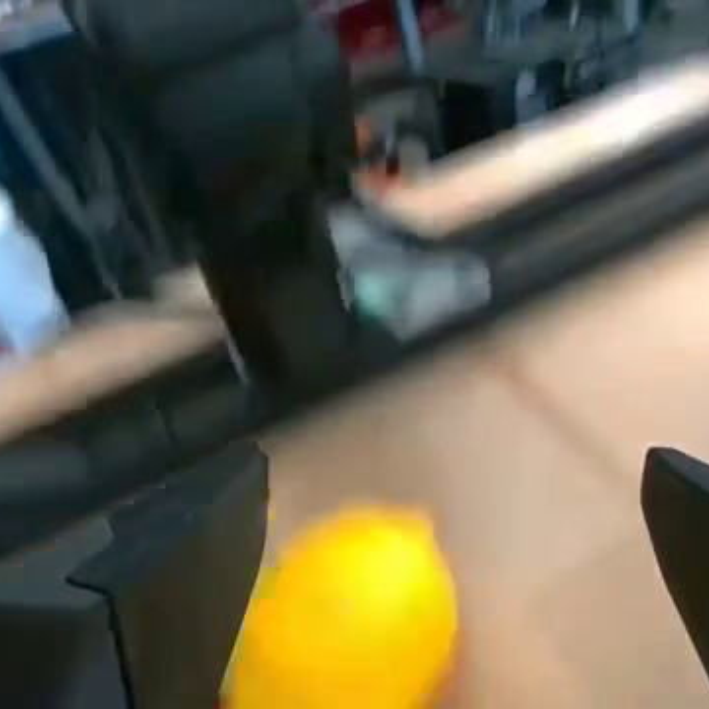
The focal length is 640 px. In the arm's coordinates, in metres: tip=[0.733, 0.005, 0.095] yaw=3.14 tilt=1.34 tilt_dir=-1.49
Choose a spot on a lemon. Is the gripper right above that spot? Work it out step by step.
Lemon: at (353, 601)
Where the gripper would land: (557, 702)
Offset right in the image ≈ -0.037 m
Offset up in the image ≈ 0.007 m
Image right, in the arm's axes = (cos(yaw), sin(yaw)) = (cos(3.14), sin(3.14)) = (-1.000, 0.002)
Image up, in the arm's axes = (-sin(yaw), cos(yaw)) = (-0.002, -1.000)
Move = offset right * image right + offset up * image up = -0.037 * (-1.000, 0.002) + 0.007 * (-0.002, -1.000) = (0.037, -0.007) m
Target = tip + move = (0.733, 0.005) + (0.037, -0.007) = (0.770, -0.002) m
Length of the move = sqrt(0.037^2 + (-0.007)^2) = 0.038 m
Lined up (within 0.02 m)? 0.038 >= 0.02, so no
